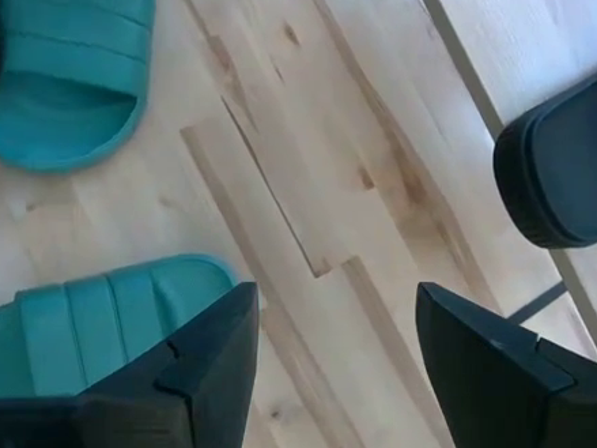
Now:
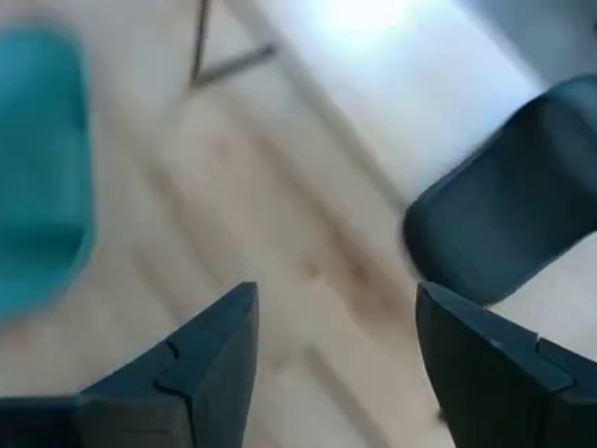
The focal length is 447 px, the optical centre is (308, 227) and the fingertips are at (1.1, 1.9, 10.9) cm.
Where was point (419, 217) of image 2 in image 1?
[521, 141]
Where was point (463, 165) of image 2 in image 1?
[578, 87]
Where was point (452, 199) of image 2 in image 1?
[559, 123]
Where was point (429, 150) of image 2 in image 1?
[540, 64]
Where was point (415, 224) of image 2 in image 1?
[518, 143]
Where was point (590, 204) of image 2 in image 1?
out of view
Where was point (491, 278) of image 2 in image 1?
[585, 219]
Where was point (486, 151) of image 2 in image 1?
out of view
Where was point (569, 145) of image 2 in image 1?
out of view
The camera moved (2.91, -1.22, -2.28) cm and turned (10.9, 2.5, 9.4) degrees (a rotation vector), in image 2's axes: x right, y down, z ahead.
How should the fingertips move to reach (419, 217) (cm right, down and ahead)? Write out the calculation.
Match in image 1: (521, 141)
Lens distortion: small
Corrected for the turn = (521, 141) rotated by (-10.9, -2.5, -9.4) degrees = (483, 197)
Parallax in x = 483 - 419 = 64 px
Pixels from centre = 483 - 308 = 175 px
Depth = (focal length * move right - pixels from centre * move ahead) / parallax = (447 * 2.91 - 175 * (-2.28)) / 64 = (1300.77 - (-399)) / 64 = 1699.77 / 64 = 26.6 cm
Right of the camera = (x - centre x) * depth / focal length = (419 - 308) * 26.6 / 447 = 6.6 cm
Down from the camera = (y - centre y) * depth / focal length = (217 - 227) * 26.6 / 447 = -0.6 cm
Offset = (right, down, depth) - fingertips = (6.6, -0.6, 26.6) - (1.1, 1.9, 10.9) = (5.5, -2.5, 15.7) cm
Would the fingertips close on that exact spot? no
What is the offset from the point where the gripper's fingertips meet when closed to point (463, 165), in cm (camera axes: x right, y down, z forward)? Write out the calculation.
Match in image 1: (578, 87)
Lens distortion: small
Corrected for the turn = (578, 87) rotated by (-10.9, -2.5, -9.4) degrees = (523, 141)
Parallax in x = 523 - 463 = 60 px
Pixels from centre = 523 - 308 = 215 px
Depth = (focal length * move right - pixels from centre * move ahead) / parallax = (447 * 2.91 - 215 * (-2.28)) / 60 = (1300.77 - (-490.2)) / 60 = 1790.97 / 60 = 29.8 cm
Right of the camera = (x - centre x) * depth / focal length = (463 - 308) * 29.8 / 447 = 10.3 cm
Down from the camera = (y - centre y) * depth / focal length = (165 - 227) * 29.8 / 447 = -4.1 cm
Offset = (right, down, depth) - fingertips = (10.3, -4.1, 29.8) - (1.1, 1.9, 10.9) = (9.2, -6.0, 18.9) cm
Would the fingertips close on that exact spot? no
